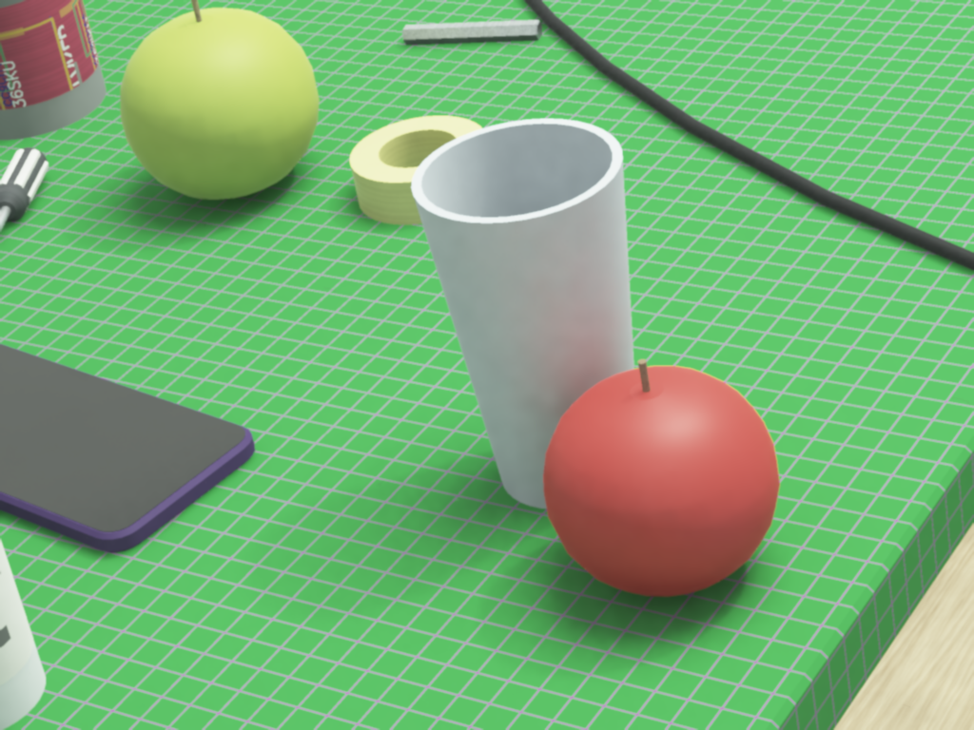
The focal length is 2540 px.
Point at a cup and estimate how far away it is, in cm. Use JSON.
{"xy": [531, 276], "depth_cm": 76.1}
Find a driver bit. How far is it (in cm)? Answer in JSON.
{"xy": [472, 32], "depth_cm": 112.6}
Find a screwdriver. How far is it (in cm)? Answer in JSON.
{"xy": [21, 183], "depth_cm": 105.3}
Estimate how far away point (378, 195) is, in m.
0.995
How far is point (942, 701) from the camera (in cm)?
188.8
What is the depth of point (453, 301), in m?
0.784
